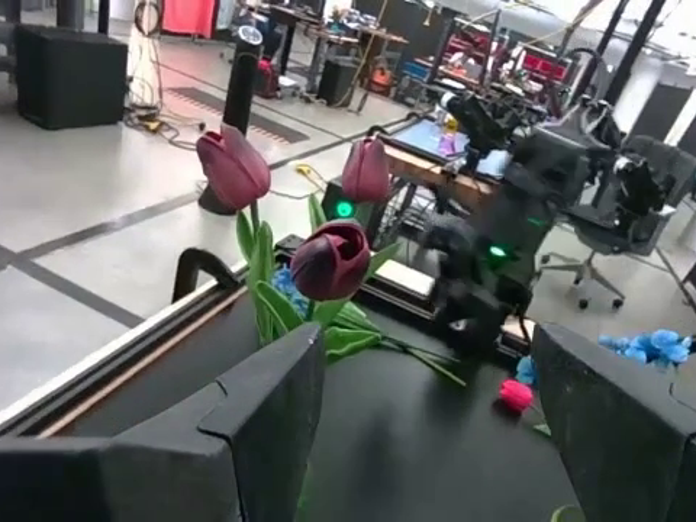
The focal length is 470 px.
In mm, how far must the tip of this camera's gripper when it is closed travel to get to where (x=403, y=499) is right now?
436

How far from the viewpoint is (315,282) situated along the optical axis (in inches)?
7.88

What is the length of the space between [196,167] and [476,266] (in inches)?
118.93

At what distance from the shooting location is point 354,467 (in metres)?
0.50

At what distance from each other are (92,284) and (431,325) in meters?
1.66

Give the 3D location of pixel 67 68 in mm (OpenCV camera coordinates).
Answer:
(-1712, -1179, 3040)

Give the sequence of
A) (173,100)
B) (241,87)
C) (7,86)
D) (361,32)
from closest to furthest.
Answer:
1. (241,87)
2. (7,86)
3. (173,100)
4. (361,32)

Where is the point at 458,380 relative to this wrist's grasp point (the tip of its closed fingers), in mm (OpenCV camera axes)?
(140, 152, 555)

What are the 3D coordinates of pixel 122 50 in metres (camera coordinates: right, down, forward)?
(-1.515, -1.427, 3.319)

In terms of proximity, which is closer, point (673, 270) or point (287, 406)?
point (287, 406)

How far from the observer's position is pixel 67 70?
3045mm

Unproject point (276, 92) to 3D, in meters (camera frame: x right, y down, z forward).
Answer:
(-0.798, -1.914, 5.429)

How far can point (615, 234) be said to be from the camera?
65.45 inches

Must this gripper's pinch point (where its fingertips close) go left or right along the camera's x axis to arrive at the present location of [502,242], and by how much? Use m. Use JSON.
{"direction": "right", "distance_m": 0.153}

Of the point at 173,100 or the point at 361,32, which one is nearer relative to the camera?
the point at 173,100

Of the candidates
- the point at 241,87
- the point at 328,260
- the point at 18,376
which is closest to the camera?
the point at 328,260

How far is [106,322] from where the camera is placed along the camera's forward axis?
178.6 cm

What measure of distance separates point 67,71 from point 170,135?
0.75m

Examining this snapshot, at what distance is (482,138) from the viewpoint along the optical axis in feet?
5.70

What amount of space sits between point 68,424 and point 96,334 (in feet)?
4.61

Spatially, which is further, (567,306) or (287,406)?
(567,306)

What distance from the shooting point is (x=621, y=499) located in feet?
0.23

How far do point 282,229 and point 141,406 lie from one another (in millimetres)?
2298

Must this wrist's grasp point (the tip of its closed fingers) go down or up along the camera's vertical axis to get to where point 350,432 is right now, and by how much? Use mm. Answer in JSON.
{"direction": "down", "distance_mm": 177}

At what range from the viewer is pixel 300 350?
3.44 inches

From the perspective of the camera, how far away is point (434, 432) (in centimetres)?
56.8

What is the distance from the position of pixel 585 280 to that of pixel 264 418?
3.75 m
